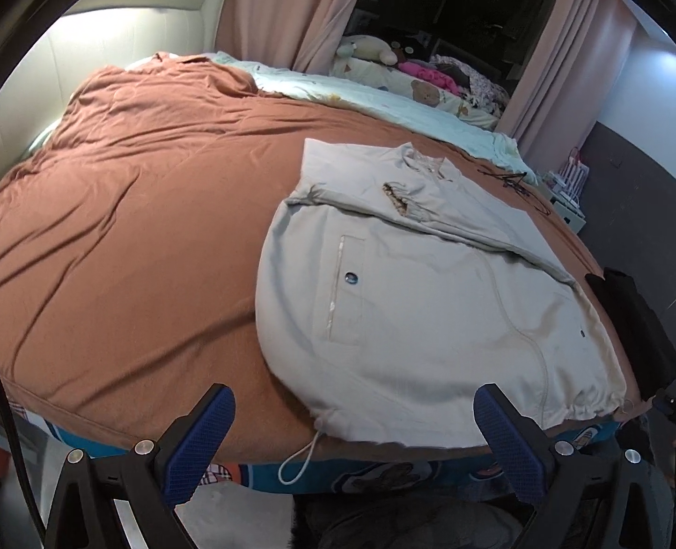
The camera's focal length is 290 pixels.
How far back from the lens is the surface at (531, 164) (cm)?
153.9 cm or so.
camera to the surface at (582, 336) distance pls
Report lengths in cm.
Depth: 37.1 cm.
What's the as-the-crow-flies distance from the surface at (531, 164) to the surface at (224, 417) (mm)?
approx 2137 mm
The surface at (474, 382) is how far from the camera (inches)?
Roughly 9.7 in from the viewpoint.
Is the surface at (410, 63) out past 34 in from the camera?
yes
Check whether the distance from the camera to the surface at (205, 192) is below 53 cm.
yes
